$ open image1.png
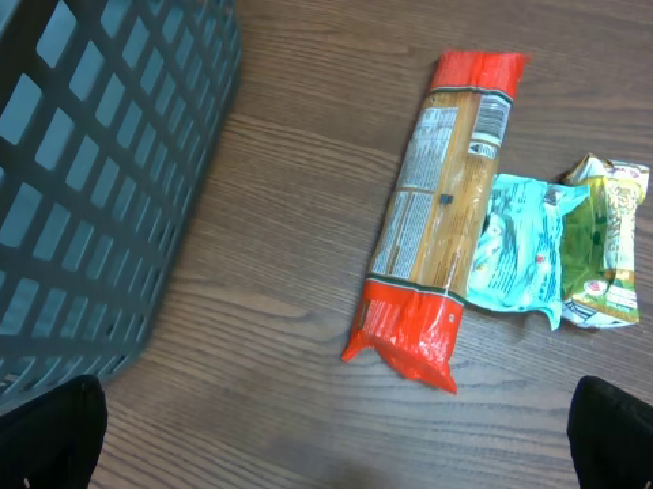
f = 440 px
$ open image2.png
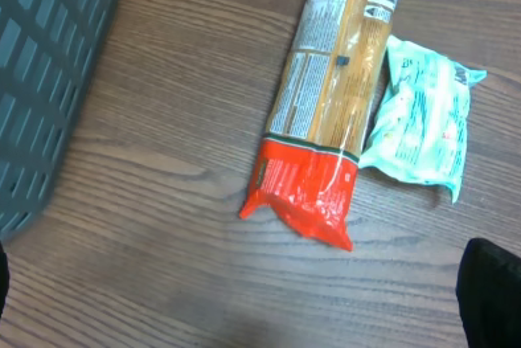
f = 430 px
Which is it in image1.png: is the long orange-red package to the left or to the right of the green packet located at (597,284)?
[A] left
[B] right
[A]
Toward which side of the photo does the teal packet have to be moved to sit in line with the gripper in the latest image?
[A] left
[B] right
[A]
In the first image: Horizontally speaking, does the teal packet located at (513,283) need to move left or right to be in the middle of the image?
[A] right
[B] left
[B]
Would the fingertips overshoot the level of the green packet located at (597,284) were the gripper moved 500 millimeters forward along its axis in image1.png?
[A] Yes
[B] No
[A]
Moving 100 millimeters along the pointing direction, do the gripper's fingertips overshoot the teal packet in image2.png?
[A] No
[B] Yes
[A]
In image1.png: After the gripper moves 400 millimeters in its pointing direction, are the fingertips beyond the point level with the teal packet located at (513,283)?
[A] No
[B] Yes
[B]
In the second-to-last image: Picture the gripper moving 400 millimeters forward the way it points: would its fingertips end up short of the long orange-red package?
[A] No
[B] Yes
[A]
